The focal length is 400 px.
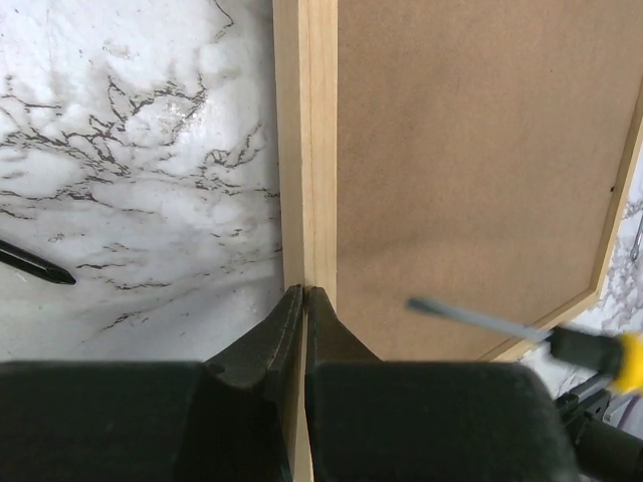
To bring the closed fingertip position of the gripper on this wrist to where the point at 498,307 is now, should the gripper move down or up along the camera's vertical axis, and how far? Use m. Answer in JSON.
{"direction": "down", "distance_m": 0.023}

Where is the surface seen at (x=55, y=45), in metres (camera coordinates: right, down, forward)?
(-0.076, -0.056, 0.110)

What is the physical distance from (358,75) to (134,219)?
0.096 m

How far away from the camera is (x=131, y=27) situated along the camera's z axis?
0.393 ft

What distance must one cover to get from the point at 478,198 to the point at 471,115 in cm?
4.6

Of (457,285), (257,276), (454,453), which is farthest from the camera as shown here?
(457,285)

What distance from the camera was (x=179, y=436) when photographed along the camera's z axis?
0.031 metres

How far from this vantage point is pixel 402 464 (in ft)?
0.095

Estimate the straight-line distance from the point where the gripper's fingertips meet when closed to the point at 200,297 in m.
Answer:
0.041

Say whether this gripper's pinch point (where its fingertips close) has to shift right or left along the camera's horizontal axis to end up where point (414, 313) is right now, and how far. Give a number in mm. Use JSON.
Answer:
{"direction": "right", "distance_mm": 54}

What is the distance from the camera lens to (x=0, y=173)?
0.108 metres

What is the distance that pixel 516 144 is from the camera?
8.85 inches

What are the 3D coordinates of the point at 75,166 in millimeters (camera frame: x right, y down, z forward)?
(-75, -24, 118)

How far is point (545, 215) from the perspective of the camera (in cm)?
27.2

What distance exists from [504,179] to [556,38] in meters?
0.086

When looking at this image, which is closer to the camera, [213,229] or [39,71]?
[39,71]

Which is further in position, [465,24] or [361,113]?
[465,24]

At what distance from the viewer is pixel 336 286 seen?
0.514ft

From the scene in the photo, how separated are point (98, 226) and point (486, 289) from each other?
8.52 inches

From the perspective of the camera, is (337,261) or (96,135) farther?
(337,261)

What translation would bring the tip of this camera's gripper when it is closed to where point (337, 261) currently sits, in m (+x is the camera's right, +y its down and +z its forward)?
(0.012, -0.012, 0.018)

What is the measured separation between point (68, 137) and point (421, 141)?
135 mm

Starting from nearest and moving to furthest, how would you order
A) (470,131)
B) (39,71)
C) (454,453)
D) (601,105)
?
1. (454,453)
2. (39,71)
3. (470,131)
4. (601,105)

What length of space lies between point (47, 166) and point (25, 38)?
3.4 cm

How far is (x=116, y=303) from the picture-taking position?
0.432 feet

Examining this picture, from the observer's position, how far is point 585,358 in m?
0.120

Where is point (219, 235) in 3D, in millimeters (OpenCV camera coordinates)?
(-40, -4, 150)
